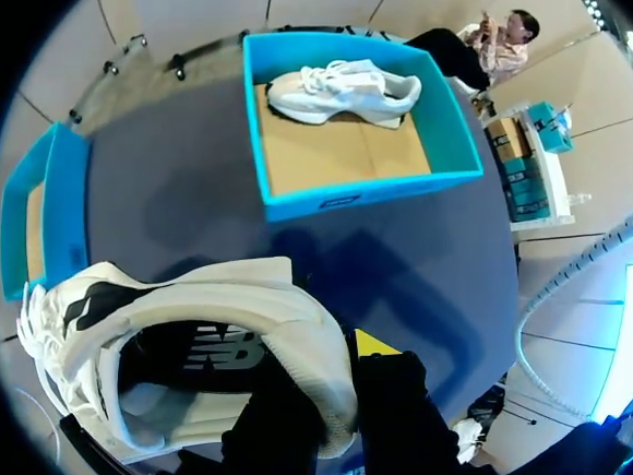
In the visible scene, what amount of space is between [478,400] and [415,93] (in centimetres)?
237.2

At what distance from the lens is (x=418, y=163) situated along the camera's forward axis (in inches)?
17.65

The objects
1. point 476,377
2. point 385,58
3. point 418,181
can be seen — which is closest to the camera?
point 418,181

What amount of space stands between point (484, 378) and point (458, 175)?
618 mm

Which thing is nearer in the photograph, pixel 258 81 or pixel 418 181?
pixel 418 181

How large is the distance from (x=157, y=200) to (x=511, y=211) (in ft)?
5.82

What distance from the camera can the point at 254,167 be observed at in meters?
0.38

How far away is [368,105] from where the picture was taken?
357 millimetres

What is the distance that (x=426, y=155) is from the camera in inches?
17.81

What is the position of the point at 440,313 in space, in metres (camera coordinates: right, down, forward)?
(0.271, 0.169, 0.435)

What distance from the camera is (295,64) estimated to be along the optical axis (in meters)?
0.35

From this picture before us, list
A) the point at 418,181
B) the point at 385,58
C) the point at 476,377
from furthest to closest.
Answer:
the point at 476,377, the point at 385,58, the point at 418,181

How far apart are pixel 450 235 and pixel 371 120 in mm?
306

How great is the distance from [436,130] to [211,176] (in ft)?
1.48

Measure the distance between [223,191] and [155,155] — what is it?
173 millimetres

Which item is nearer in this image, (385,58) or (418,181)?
(418,181)

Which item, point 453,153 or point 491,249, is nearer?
point 453,153

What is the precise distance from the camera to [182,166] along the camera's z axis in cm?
35.4

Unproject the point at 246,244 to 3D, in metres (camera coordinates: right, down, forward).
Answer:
(-0.117, 0.010, 0.369)

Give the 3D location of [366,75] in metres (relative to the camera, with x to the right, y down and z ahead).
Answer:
(0.079, -0.289, 0.328)

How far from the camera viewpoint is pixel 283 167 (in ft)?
1.27

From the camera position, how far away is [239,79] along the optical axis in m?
0.39

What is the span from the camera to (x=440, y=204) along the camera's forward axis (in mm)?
456
